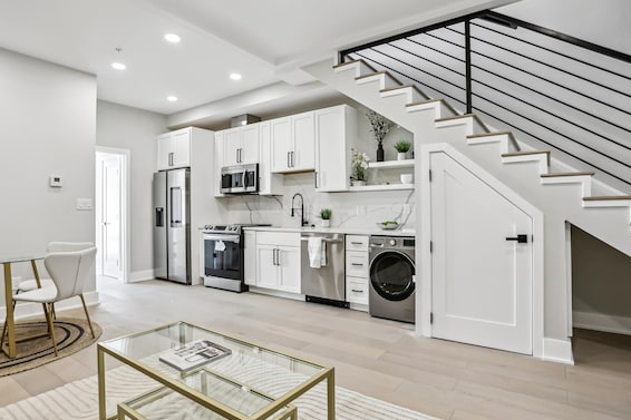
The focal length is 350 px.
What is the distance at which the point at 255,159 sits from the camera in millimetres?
5229

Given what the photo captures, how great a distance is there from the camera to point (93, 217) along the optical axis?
4395 millimetres

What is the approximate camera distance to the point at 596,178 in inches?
131

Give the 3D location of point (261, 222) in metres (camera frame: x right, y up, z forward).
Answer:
(-0.87, -0.20, 5.66)

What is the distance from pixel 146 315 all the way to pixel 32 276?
1.39 meters

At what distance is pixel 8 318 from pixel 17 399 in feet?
2.87

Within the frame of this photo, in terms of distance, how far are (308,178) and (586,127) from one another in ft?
10.6

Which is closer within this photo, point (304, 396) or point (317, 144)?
point (304, 396)

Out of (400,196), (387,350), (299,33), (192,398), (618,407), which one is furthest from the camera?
(400,196)

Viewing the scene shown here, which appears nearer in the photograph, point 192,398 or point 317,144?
point 192,398

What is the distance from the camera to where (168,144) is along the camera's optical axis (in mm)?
5805

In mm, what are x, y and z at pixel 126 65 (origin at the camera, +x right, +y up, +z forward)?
(-2216, 1699, 4109)

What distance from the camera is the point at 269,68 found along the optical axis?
166 inches

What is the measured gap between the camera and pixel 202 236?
18.1ft

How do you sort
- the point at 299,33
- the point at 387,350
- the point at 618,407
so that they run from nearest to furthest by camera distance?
1. the point at 618,407
2. the point at 387,350
3. the point at 299,33

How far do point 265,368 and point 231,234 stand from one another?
3.53 meters

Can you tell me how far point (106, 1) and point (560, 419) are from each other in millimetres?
4294

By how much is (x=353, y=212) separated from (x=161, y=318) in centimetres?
262

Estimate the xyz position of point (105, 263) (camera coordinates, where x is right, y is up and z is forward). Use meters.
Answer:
(-3.66, -0.93, 6.09)

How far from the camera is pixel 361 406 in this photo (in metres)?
2.02

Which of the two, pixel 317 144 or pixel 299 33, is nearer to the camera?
pixel 299 33

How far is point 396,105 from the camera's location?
3.38 metres

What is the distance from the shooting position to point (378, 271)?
3.75 m
